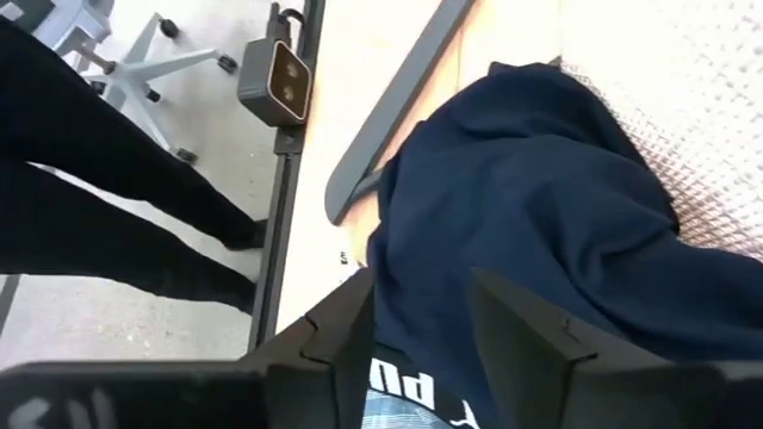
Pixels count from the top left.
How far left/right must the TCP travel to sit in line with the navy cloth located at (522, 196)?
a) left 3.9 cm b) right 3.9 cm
b
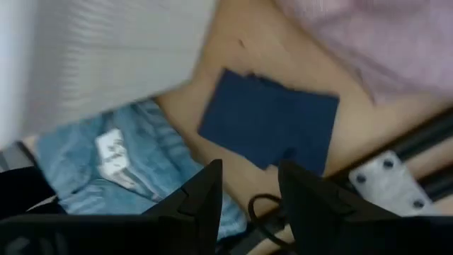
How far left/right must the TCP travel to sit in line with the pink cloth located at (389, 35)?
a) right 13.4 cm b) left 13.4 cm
a
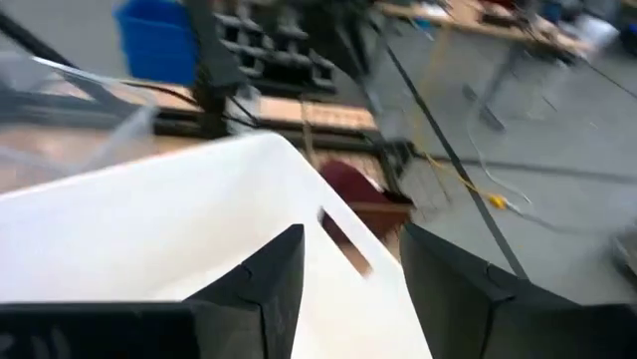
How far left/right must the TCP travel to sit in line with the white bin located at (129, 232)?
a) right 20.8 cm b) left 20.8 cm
b
